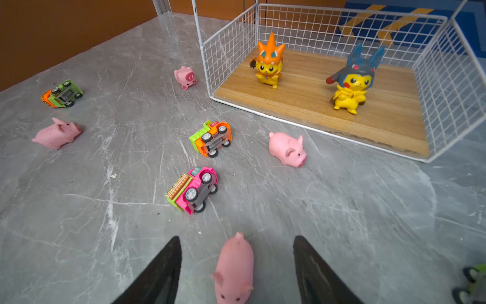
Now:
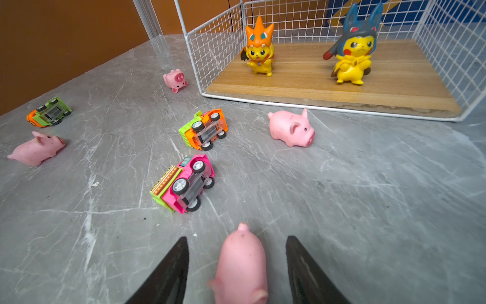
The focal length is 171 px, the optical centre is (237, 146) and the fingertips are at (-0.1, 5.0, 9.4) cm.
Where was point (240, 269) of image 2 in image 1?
[235, 267]
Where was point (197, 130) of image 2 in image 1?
[206, 141]
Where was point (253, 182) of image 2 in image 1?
[250, 193]
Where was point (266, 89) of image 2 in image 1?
[270, 103]
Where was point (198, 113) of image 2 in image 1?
[207, 122]
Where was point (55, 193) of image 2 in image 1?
[78, 179]
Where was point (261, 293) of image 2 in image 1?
[249, 286]
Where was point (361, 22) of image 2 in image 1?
[362, 61]
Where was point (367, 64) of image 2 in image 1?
[362, 99]
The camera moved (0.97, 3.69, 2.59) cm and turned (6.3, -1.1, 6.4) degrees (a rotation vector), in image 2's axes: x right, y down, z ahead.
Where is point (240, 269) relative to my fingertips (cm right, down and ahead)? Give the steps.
In image 1: (235, 267)
Lens distortion: small, but non-square pixels can throw off triangulation
Estimated depth ≈ 9.7 cm
Right of the camera ≈ 0.2 cm
Down from the camera ≈ 6.5 cm
Offset = (right, down, depth) - fingertips = (0.2, 6.5, 9.7) - (-0.1, 5.0, 9.4) = (0.3, 1.5, 0.3) cm
Between the fingers? maybe
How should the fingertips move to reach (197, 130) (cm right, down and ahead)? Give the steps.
In image 1: (206, 141)
Lens distortion: small
Corrected for the turn = (206, 141) rotated by (-6.3, 1.1, -6.4) degrees = (210, 163)
Shift in y = 163 - 130 = 33 px
Pixels from centre = 163 - 146 = 17 px
Depth = (focal length * move down - pixels from centre * move ahead) / shift = (171 * 3.69 - 17 * 2.59) / 33 = (630.99 - 44.03) / 33 = 586.96 / 33 = 17.8 cm
Right of the camera = (x - centre x) * depth / focal length = (197 - 237) * 17.8 / 171 = -4.2 cm
Down from the camera = (y - centre y) * depth / focal length = (130 - 146) * 17.8 / 171 = -1.7 cm
Offset = (right, down, depth) - fingertips = (-4.2, -1.7, 17.8) - (-0.1, 5.0, 9.4) = (-4.1, -6.7, 8.4) cm
Between the fingers? no
